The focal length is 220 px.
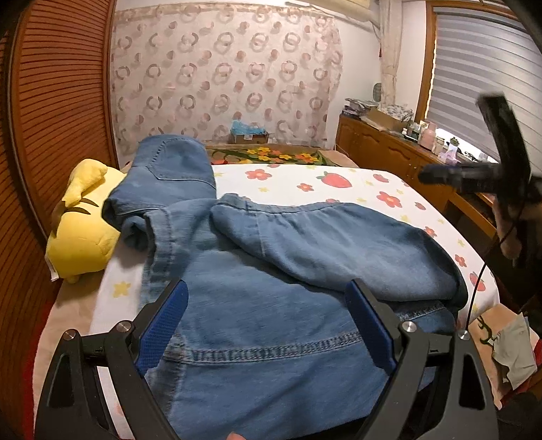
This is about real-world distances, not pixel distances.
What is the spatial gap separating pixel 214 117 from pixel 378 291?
204.2 centimetres

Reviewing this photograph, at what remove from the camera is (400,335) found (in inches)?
2.53

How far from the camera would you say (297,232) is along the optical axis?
23.7cm

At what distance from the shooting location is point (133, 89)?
4.675ft

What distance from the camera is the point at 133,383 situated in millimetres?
40

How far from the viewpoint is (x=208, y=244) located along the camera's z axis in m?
0.207

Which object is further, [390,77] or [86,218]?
[390,77]

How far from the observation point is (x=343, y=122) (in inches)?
82.00

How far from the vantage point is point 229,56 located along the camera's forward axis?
152.3cm

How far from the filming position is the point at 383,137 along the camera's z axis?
158.9cm

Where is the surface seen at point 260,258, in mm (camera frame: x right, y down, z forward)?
(-10, 37, 207)

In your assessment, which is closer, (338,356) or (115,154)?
(338,356)

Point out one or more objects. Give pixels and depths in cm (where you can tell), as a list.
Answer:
- bed [342,186]: 44.9 cm
- slatted wooden wardrobe doors [53,95]
- yellow plush toy [82,228]: 34.3 cm

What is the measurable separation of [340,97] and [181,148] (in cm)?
217.0

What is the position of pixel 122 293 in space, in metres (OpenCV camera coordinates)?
(-0.161, 0.080, 0.187)

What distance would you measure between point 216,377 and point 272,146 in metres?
1.478

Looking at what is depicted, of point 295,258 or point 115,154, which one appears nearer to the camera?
point 295,258

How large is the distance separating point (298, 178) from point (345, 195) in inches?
4.12
